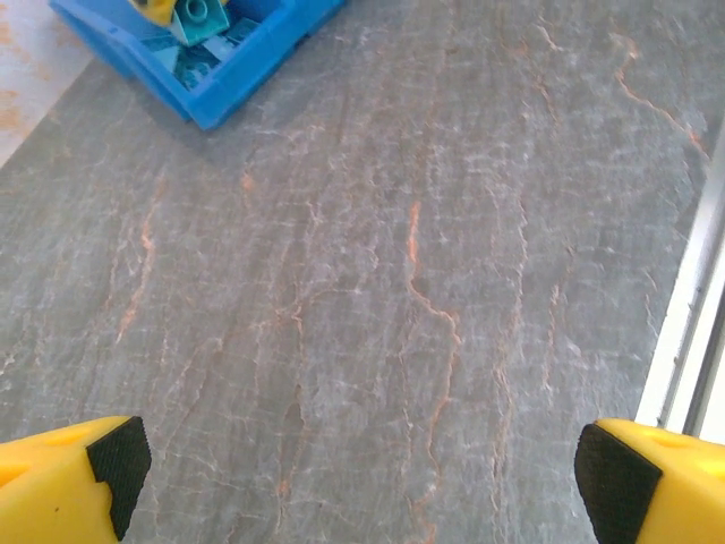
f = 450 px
the spot at pixel (423, 521)/the spot at pixel (701, 508) farther from lens - The spot at pixel (423, 521).
the spot at pixel (306, 272) distance to camera - 370 mm.
the spot at pixel (92, 147) to the spot at pixel (266, 229) depth separation - 113 mm.
camera depth of the spot at pixel (526, 88) - 391 mm.
the spot at pixel (513, 442) camera distance - 281 mm.
